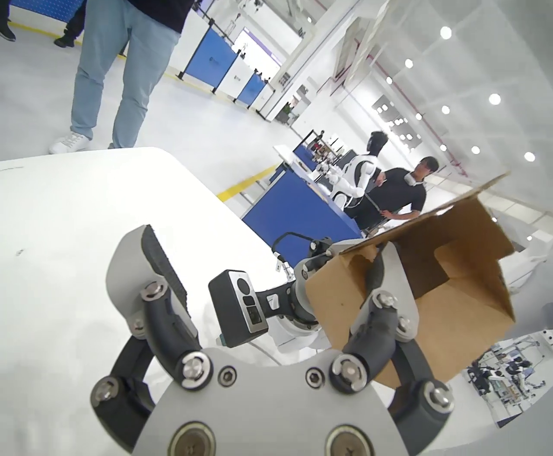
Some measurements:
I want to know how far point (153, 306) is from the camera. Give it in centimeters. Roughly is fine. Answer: 7 cm
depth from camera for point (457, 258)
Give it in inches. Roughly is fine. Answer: 5 in
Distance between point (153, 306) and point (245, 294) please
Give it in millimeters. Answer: 132 mm
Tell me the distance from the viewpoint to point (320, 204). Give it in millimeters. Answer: 1105 mm
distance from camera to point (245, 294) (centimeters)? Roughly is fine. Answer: 20 cm
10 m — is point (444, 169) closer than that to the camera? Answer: Yes
